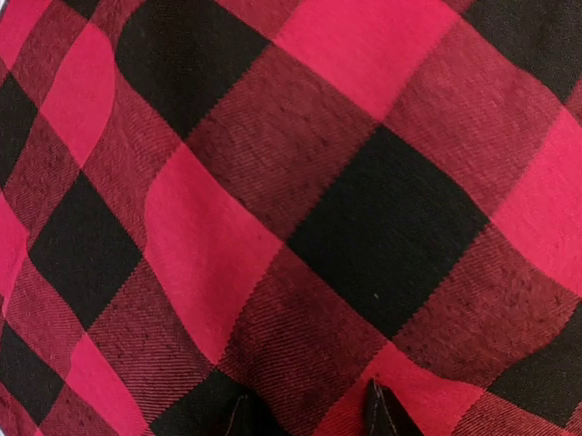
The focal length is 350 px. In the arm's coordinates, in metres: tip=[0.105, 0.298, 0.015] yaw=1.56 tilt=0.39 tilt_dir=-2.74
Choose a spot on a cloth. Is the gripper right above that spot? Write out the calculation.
Cloth: at (277, 202)
Going straight down, the gripper lands at: (305, 411)
Error right in the image ≈ -0.007 m
Error up in the image ≈ 0.061 m
Image right, in the arm's axes = (cos(yaw), sin(yaw)) = (cos(1.56), sin(1.56)) = (0.011, 1.000)
Image up, in the arm's axes = (-sin(yaw), cos(yaw)) = (-1.000, 0.011)
Move = error right × image right + error up × image up = -0.007 × (0.011, 1.000) + 0.061 × (-1.000, 0.011) = (-0.061, -0.006) m
Target = tip + move = (0.105, 0.298) + (-0.061, -0.006) = (0.044, 0.292) m
Distance to move = √((-0.061)² + (-0.006)²) = 0.061 m
Lined up (within 0.02 m)? 0.061 ≥ 0.02, so no
